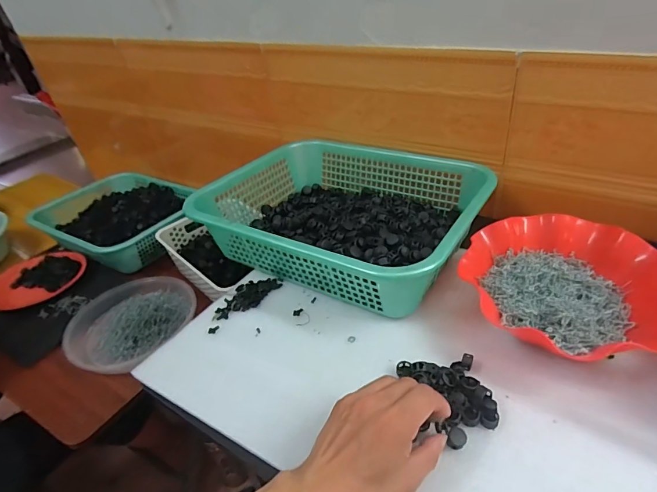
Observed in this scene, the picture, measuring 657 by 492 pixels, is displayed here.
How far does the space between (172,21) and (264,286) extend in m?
0.649

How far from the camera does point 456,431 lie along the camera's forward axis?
1.144ft

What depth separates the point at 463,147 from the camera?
0.632 m

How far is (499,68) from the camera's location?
0.533 m

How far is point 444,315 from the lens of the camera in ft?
1.587

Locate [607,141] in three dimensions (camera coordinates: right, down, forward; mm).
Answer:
(391, -146, 520)

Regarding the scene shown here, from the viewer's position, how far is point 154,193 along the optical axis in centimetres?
117.3

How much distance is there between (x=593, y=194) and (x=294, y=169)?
1.641 ft

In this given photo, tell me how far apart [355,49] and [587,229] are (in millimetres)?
450

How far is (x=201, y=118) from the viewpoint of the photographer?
148.3cm

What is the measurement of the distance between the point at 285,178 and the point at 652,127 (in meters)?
0.566

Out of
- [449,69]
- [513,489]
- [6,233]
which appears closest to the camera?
[513,489]

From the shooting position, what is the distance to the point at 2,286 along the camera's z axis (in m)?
1.012

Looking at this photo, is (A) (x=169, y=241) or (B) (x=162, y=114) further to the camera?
(B) (x=162, y=114)

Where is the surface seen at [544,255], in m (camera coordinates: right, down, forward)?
(0.284, 0.013, 0.497)

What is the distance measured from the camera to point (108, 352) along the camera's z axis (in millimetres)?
808

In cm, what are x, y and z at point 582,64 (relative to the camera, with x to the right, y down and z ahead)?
(33.1, -23.6, 48.8)

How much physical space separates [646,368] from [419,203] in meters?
0.379

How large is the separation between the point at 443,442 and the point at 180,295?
2.360 ft

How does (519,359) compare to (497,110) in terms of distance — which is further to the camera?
(497,110)

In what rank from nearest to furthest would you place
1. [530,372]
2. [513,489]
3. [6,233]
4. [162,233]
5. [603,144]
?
[513,489] < [530,372] < [603,144] < [162,233] < [6,233]

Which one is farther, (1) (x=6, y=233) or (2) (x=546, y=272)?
(1) (x=6, y=233)

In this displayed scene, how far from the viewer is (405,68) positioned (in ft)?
2.049
